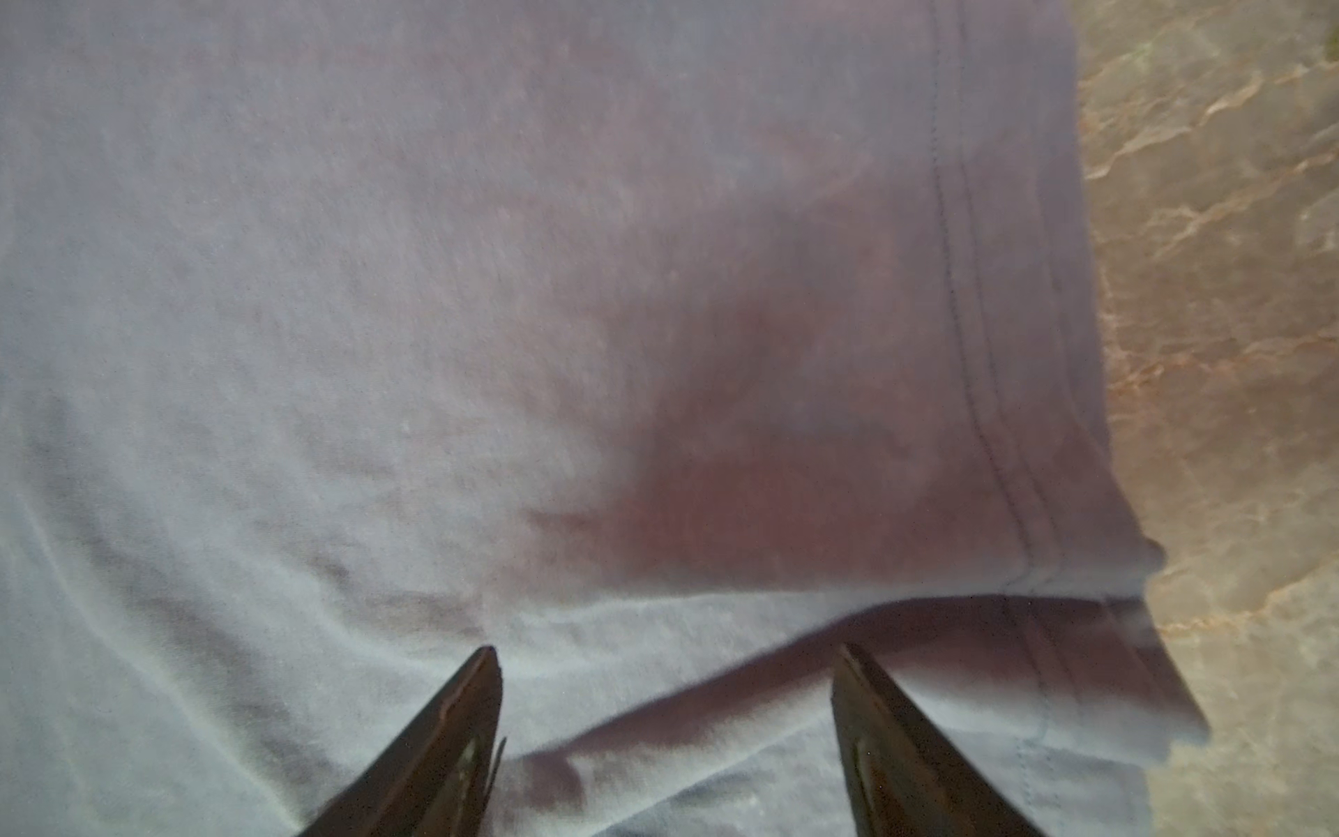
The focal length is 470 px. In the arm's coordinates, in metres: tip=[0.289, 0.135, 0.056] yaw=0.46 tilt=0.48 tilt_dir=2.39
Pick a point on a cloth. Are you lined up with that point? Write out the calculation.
Cloth: pixel (555, 329)
Going straight down, the gripper lands at: (682, 588)
Offset right in the image ≈ -0.036 m
Offset up in the image ≈ 0.071 m
Image right, in the arm's axes = (cos(yaw), sin(yaw)) = (cos(0.46), sin(0.46)) = (0.896, 0.444)
Image up, in the arm's axes = (-sin(yaw), cos(yaw)) = (-0.444, 0.896)
Move = offset right * image right + offset up * image up = -0.036 * (0.896, 0.444) + 0.071 * (-0.444, 0.896) = (-0.064, 0.048) m
Goal = tip + move = (0.289, 0.135) + (-0.064, 0.048) = (0.225, 0.183) m
Length of the move = sqrt((-0.064)^2 + 0.048^2) = 0.080 m
Lined up (within 0.02 m)? 0.080 >= 0.02, so no
